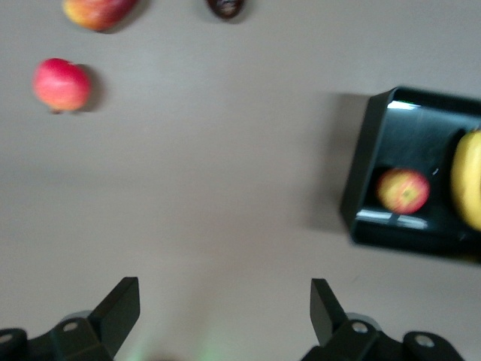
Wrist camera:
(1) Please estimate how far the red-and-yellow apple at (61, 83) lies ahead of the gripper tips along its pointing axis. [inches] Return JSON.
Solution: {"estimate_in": 11.6}
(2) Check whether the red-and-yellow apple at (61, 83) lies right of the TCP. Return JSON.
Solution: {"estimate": false}
